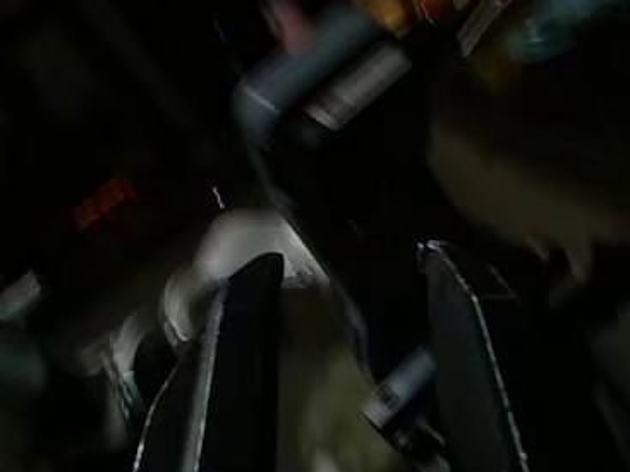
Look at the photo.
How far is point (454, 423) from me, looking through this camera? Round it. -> Maybe 9 centimetres.
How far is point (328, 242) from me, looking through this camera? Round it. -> Maybe 19 centimetres.
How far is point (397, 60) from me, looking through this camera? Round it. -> Maybe 17 centimetres.
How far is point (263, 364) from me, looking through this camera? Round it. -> Maybe 8 centimetres.
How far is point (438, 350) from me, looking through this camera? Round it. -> Maybe 11 centimetres.
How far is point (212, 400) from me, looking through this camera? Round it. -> Maybe 7 centimetres.
